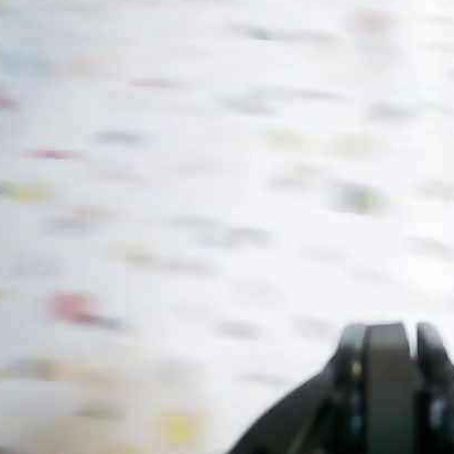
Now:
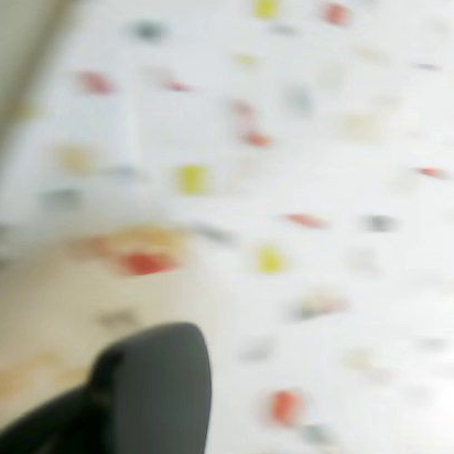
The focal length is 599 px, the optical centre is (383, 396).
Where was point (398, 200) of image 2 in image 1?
[143, 101]
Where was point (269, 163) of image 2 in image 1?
[23, 107]
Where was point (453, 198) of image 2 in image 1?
[195, 85]
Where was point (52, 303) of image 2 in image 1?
out of view
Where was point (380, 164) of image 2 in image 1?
[122, 78]
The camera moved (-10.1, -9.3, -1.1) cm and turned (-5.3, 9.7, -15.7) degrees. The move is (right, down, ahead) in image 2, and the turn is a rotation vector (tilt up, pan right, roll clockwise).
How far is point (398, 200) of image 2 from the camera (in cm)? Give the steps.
Same point in image 1: (143, 101)
Lens distortion: small
Without the rotation = (143, 101) rotated by (5.3, -9.7, 15.7) degrees = (111, -76)
Parallax in x = 111 − 398 = -287 px
Pixels from centre = 111 − 383 = -272 px
Depth = (focal length × move right − pixels from centre × move ahead) / parallax = (599 × (-10.1) − (-272) × (-1.1)) / (-287) = (-6049.9 − 299.2) / (-287) = -6349.1 / (-287) = 22.1 cm
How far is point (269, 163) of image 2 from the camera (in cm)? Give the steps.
Same point in image 1: (23, 107)
Lens distortion: small
Without the rotation = (23, 107) rotated by (5.3, -9.7, 15.7) degrees = (-37, -126)
Parallax in x = -37 − 269 = -306 px
Pixels from centre = -37 − 383 = -420 px
Depth = (focal length × move right − pixels from centre × move ahead) / parallax = (599 × (-10.1) − (-420) × (-1.1)) / (-306) = (-6049.9 − 462) / (-306) = -6511.9 / (-306) = 21.3 cm
